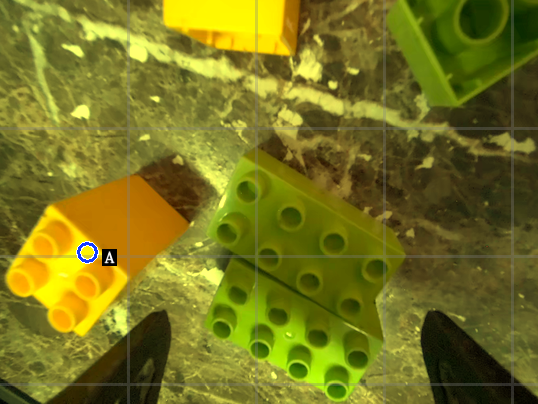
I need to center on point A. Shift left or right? Left.
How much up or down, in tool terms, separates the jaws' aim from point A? 3.0cm up.
